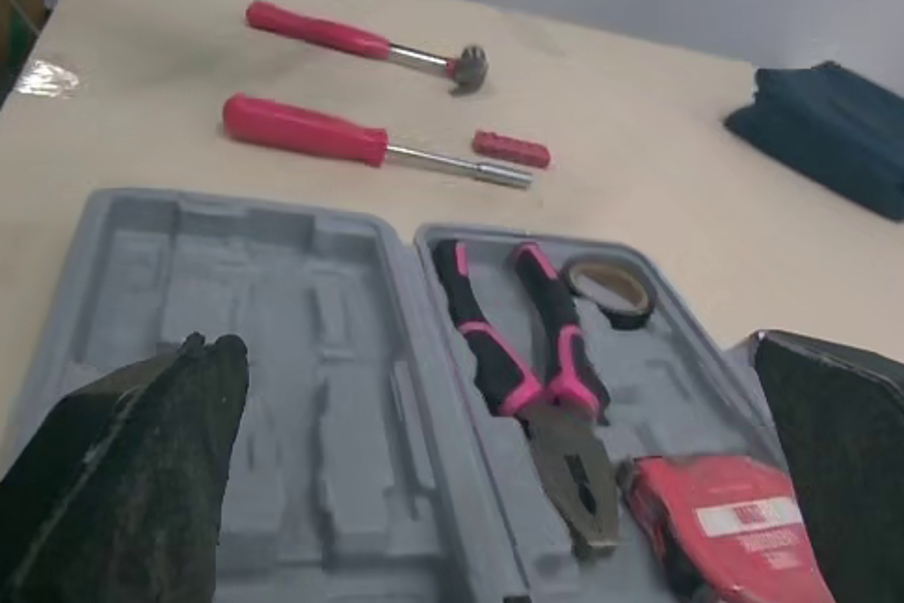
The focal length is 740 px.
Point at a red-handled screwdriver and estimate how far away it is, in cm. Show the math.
Position in the image: (253, 120)
Edges: (224, 114), (531, 176)
Span in the image = √((531 − 224)² + (176 − 114)²) = 313 px
Actual span ≈ 17.3 cm
Depth = focal length × actual span / span in the image = 740 × 17.3 / 313 = 40.9 cm
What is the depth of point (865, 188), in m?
0.596
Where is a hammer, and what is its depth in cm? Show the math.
Position in the image: (464, 71)
Edges: (249, 24), (486, 74)
Span in the image = √((486 − 249)² + (74 − 24)²) = 242 px
Actual span ≈ 17.4 cm
Depth = focal length × actual span / span in the image = 740 × 17.4 / 242 = 53.2 cm
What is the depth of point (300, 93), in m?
0.450
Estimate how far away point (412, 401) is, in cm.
23.7
